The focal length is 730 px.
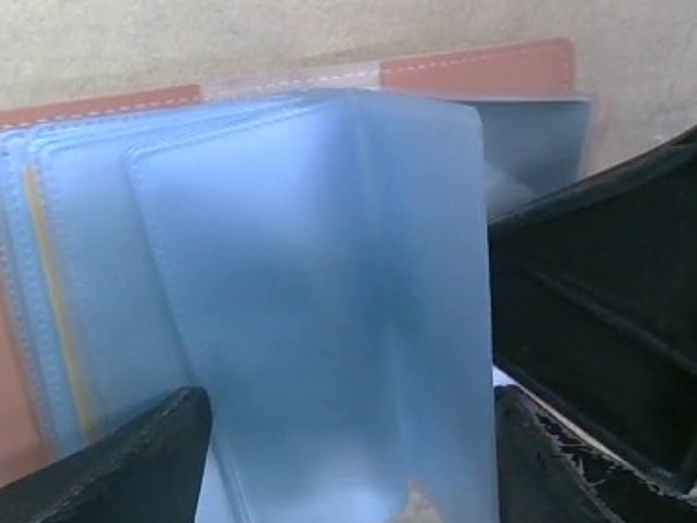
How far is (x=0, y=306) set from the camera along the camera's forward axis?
148mm

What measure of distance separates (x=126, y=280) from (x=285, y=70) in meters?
0.058

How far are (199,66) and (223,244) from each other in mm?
39

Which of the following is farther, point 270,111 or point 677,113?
point 677,113

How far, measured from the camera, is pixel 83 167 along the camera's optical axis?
0.452ft

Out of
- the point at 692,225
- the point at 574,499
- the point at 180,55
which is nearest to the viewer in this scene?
the point at 574,499

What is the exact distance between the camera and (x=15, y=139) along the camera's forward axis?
138mm

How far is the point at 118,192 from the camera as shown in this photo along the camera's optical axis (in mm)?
140

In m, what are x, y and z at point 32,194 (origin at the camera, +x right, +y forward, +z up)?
(-0.059, 0.139, 0.012)

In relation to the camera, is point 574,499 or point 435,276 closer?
point 574,499

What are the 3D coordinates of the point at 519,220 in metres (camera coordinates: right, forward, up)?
(0.036, 0.151, 0.009)

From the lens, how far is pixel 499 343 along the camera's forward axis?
0.522 feet

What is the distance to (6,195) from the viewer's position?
14.1 centimetres

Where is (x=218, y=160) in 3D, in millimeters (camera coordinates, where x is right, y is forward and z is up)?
(-25, 143, 19)

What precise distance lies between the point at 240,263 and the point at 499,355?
5.9cm

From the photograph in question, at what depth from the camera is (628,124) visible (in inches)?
8.48

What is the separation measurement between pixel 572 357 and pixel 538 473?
52 millimetres

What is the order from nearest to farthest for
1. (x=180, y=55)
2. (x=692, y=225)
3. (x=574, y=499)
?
(x=574, y=499) → (x=692, y=225) → (x=180, y=55)

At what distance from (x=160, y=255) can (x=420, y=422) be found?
0.219 feet

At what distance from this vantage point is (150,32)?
15.0 cm

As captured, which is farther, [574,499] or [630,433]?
[630,433]

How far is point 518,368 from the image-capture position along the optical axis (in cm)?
15.6

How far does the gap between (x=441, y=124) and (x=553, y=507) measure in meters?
0.067
